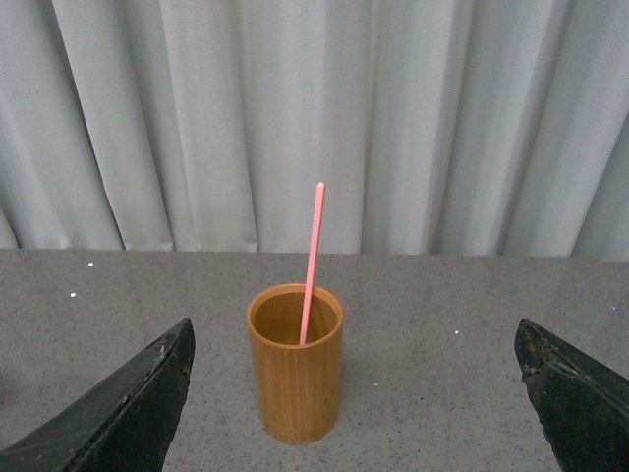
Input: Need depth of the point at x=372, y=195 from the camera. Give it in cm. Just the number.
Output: 63.8
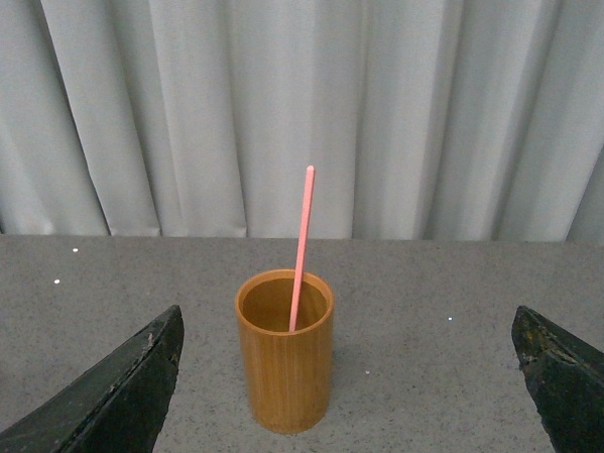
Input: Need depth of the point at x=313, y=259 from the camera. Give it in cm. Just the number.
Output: 60.3
